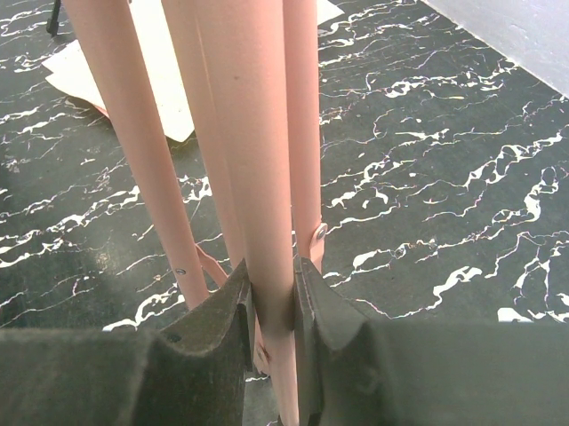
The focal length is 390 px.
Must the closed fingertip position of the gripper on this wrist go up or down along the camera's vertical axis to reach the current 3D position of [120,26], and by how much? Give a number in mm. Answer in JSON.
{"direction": "up", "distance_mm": 62}

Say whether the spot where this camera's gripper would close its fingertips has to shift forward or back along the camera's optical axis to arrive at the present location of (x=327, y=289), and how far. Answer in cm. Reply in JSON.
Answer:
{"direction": "back", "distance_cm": 4.2}

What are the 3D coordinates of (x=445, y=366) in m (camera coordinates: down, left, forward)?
(0.013, -0.013, 0.032)

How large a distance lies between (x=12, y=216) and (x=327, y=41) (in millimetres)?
468

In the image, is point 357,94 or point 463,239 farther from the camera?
point 357,94

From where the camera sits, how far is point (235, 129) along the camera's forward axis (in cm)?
7.2

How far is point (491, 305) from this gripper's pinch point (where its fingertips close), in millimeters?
262

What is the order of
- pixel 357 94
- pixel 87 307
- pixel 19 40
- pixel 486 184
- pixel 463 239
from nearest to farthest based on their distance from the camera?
pixel 87 307
pixel 463 239
pixel 486 184
pixel 357 94
pixel 19 40

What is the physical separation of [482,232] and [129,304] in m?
0.335

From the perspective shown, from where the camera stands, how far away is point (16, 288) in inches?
13.47

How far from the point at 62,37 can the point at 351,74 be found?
450 mm

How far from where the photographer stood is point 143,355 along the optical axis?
0.039 m

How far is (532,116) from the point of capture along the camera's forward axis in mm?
472

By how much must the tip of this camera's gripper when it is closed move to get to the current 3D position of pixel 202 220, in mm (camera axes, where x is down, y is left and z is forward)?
(-13, 79, 235)

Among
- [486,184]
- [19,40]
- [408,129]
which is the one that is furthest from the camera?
[19,40]

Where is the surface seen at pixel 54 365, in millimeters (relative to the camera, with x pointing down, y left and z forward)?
(13, 19, 32)

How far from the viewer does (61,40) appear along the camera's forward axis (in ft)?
1.930

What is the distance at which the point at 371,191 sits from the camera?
40.4 centimetres

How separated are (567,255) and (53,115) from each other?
59.3 centimetres

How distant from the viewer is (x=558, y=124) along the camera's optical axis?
463 mm

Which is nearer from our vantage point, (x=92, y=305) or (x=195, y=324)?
(x=195, y=324)

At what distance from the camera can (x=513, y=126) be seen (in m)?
0.462

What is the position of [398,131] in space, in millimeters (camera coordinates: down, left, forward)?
(-96, -135, 457)

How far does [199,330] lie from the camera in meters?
0.078

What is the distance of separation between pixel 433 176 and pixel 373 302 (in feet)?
0.547

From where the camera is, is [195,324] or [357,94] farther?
[357,94]

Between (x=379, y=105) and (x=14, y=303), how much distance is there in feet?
1.459
